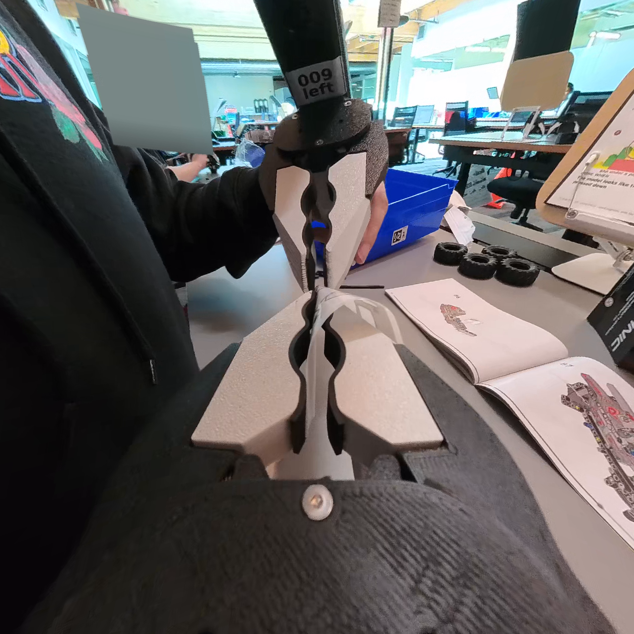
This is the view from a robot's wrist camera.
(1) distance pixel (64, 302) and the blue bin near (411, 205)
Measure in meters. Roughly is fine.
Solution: roughly 0.50m
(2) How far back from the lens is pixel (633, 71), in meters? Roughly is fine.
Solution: roughly 0.36m
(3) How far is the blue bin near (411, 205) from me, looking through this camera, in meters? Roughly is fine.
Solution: roughly 0.48m
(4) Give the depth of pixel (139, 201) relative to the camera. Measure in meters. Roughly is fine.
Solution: roughly 0.30m
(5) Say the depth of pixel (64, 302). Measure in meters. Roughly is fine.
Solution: roughly 0.11m
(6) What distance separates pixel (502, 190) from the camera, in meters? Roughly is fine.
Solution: roughly 1.94m
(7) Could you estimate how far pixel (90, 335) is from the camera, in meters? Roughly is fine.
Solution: roughly 0.12m
